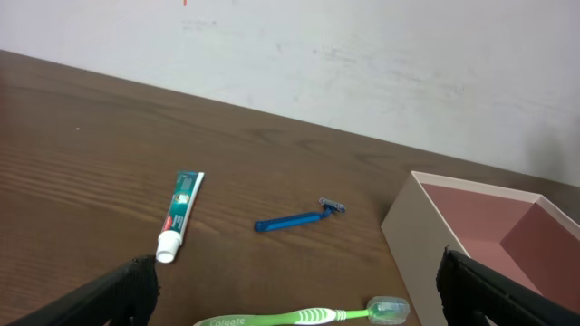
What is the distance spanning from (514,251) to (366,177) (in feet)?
0.728

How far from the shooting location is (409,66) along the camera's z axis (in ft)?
1.826

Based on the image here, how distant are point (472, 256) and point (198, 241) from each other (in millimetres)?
342

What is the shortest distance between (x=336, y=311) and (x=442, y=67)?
0.498 m

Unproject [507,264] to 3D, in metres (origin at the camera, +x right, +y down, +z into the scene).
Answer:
(0.281, 0.132, 0.381)

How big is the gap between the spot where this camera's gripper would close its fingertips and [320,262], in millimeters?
235

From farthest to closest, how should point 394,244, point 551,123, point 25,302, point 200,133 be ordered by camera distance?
point 551,123
point 200,133
point 394,244
point 25,302

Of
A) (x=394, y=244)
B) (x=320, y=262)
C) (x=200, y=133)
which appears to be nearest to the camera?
(x=320, y=262)

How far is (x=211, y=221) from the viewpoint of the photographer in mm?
327

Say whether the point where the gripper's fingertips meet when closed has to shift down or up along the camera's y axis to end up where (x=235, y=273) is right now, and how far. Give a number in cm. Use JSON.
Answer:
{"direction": "down", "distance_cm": 7.0}

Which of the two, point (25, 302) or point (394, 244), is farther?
point (394, 244)

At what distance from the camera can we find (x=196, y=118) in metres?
0.517

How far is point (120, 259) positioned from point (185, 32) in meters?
0.424

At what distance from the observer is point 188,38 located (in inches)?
21.15

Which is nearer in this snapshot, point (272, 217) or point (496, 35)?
point (272, 217)

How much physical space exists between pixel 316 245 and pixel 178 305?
156 mm

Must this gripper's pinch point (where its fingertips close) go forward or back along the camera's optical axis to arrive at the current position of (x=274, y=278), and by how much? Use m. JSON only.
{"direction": "forward", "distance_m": 0.190}

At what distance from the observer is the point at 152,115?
1.603ft

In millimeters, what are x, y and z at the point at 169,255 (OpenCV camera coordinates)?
(-110, 82, 261)

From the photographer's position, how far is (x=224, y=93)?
594 mm

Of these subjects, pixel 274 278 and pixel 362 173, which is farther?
pixel 362 173

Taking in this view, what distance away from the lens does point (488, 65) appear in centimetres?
55.2

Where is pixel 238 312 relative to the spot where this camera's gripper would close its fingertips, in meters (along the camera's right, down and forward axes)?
(-0.044, 0.093, 0.153)

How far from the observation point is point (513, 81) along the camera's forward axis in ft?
1.862

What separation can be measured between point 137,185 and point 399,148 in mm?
504

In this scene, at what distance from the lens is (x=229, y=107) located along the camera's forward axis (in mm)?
592

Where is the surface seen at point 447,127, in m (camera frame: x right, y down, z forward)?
(0.330, -0.079, 0.624)
